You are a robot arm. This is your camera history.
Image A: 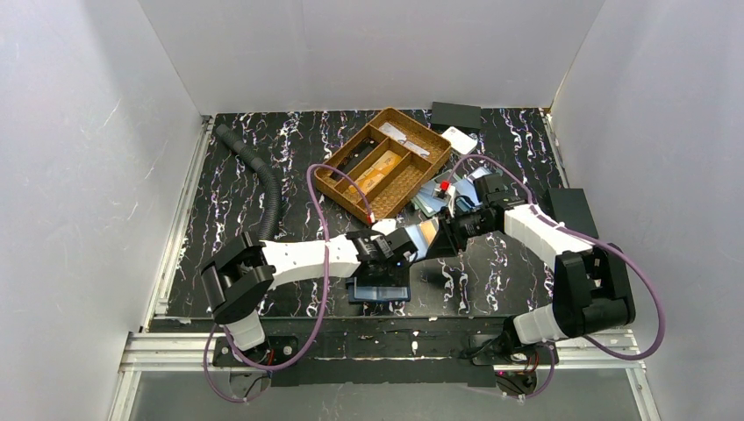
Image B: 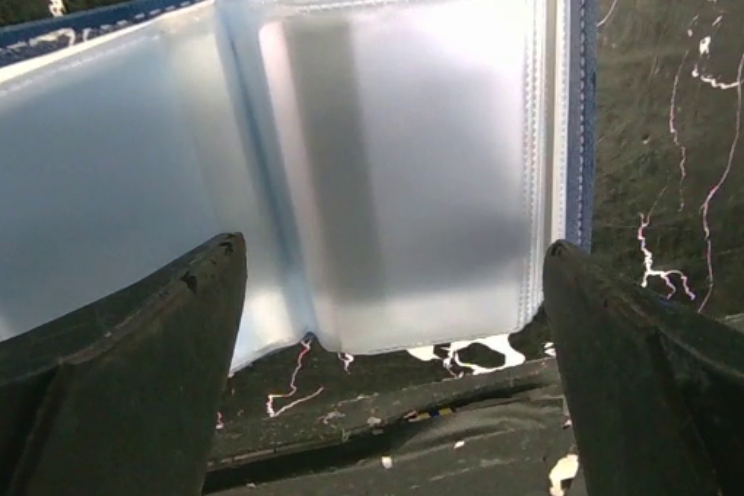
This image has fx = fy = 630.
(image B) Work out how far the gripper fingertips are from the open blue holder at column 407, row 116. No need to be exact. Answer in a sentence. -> The open blue holder at column 407, row 116 is 34 mm away.
